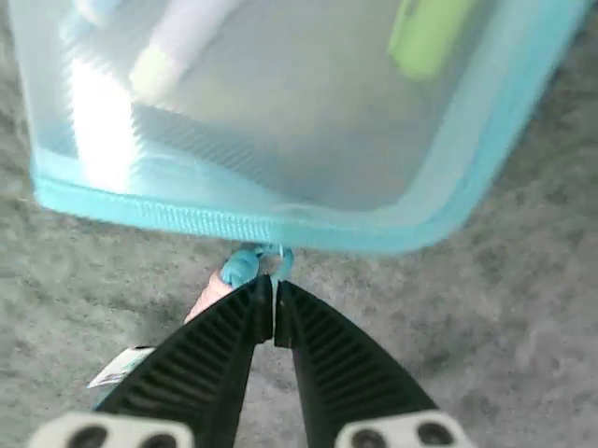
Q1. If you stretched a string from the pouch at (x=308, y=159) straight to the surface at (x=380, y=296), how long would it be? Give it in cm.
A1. Straight line: 6.4 cm.

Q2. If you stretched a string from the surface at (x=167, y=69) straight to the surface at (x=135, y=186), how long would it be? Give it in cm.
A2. Straight line: 4.2 cm.

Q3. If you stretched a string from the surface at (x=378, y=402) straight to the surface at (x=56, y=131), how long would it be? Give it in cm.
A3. Straight line: 12.7 cm.

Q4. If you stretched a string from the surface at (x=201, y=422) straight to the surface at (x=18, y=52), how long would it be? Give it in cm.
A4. Straight line: 12.0 cm.

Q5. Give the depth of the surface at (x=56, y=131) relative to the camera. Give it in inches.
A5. That's 5.4 in.

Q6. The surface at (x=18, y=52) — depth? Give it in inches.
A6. Approximately 4.9 in.

